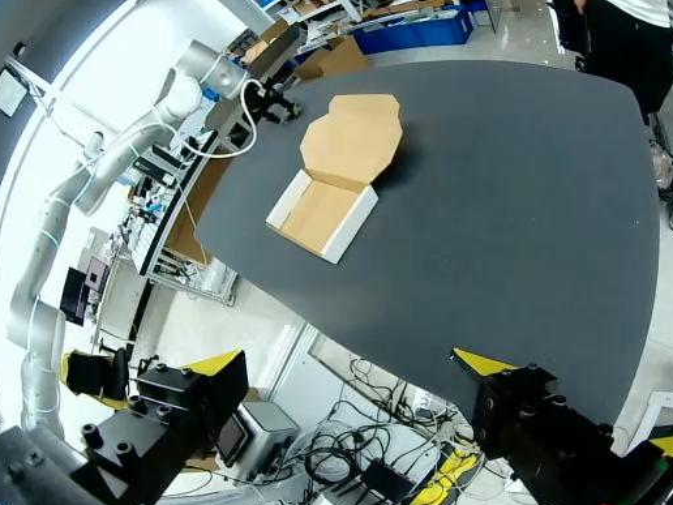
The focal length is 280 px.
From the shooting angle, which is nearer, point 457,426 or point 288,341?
point 457,426

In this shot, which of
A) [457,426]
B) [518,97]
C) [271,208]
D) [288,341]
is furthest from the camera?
[288,341]

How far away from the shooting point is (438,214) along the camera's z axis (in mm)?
402

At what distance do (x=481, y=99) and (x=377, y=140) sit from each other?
24.5 cm

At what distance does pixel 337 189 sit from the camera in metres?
0.551

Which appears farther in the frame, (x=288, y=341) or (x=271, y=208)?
(x=288, y=341)

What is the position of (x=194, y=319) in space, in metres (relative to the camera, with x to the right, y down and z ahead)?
(-1.250, 0.573, 2.139)

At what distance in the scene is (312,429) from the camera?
1.036 m

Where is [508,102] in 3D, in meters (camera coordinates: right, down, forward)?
(0.328, -0.296, 0.399)

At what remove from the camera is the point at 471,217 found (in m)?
0.369

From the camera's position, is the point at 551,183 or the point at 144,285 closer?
the point at 551,183

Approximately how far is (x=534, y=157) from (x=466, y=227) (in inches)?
6.92

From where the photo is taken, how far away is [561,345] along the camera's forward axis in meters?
0.233

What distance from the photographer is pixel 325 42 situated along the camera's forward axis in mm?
2380

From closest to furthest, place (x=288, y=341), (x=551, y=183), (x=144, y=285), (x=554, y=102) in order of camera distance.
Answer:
1. (x=551, y=183)
2. (x=554, y=102)
3. (x=288, y=341)
4. (x=144, y=285)

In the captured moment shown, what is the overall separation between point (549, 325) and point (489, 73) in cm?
53.8

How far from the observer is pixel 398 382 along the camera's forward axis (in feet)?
3.380

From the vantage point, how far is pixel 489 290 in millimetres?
316

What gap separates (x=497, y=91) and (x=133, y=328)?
4.170 meters

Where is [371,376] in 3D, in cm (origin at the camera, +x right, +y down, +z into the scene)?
(14.7, 54.1, 110.9)

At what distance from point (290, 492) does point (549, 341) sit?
114.5cm

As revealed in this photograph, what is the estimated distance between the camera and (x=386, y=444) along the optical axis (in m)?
0.859

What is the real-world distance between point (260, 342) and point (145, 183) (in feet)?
5.678
